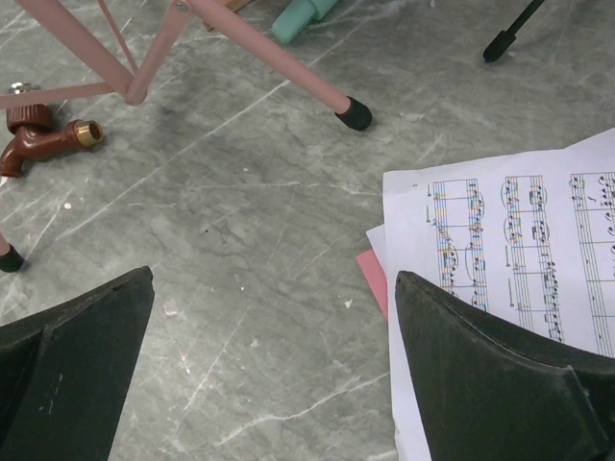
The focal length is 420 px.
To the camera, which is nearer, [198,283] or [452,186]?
[452,186]

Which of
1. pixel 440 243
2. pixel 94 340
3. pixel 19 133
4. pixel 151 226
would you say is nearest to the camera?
pixel 94 340

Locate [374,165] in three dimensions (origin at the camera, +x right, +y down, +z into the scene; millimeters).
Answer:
(50, -49, 315)

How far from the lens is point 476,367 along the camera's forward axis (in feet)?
0.286

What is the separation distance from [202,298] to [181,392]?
70 mm

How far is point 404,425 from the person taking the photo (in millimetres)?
262

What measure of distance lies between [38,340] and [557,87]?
1.123 feet

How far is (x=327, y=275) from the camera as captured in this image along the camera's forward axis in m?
0.301

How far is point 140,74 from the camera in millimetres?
287

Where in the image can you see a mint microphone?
(300,14)

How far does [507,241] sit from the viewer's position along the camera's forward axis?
27.7cm

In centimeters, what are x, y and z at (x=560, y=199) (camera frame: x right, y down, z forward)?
(16.4, -2.0, 27.7)

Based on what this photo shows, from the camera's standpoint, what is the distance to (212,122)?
355 millimetres

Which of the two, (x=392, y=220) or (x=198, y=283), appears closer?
(x=392, y=220)

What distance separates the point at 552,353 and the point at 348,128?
0.270m

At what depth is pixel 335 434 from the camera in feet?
0.895

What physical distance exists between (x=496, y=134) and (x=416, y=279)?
211mm

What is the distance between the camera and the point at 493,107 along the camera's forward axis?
1.008 ft
